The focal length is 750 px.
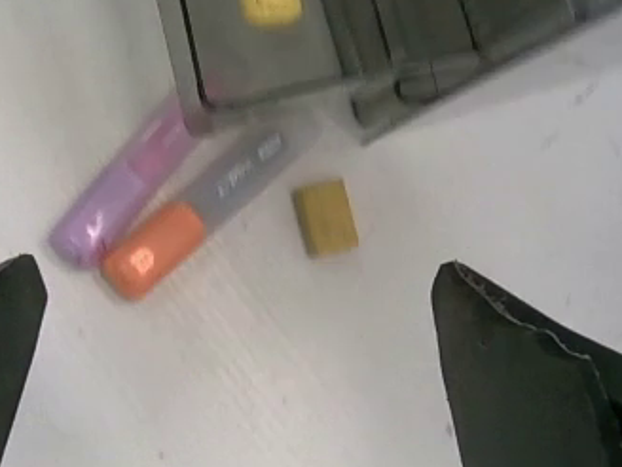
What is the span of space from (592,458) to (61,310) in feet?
0.868

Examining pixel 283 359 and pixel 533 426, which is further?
pixel 283 359

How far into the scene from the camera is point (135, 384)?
315 mm

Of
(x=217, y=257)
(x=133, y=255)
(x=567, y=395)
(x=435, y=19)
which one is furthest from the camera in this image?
(x=217, y=257)

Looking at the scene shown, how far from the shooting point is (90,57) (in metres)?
0.322

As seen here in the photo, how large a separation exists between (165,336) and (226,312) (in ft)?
0.093

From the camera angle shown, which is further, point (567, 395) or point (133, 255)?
point (133, 255)

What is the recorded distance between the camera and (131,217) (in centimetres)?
31.1

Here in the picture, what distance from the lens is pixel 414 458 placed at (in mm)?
346

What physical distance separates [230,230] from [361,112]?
0.083m

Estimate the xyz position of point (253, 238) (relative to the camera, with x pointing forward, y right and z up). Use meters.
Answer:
(0.335, -0.026, -0.002)

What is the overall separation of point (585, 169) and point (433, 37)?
14.9 centimetres

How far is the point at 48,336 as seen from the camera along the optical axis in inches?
12.08

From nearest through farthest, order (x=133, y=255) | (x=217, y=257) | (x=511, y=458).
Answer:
(x=511, y=458), (x=133, y=255), (x=217, y=257)

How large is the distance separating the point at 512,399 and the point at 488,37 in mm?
172

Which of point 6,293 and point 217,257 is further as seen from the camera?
point 217,257

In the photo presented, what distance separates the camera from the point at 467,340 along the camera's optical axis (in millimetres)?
131

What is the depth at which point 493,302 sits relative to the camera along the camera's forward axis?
0.119 m

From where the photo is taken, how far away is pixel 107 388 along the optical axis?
0.312 meters

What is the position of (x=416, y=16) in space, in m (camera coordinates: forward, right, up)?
(0.282, 0.040, 0.083)

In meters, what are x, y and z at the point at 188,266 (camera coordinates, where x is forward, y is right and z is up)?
(0.326, -0.054, -0.014)

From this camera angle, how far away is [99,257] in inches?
12.14

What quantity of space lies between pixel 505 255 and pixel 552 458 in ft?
0.929
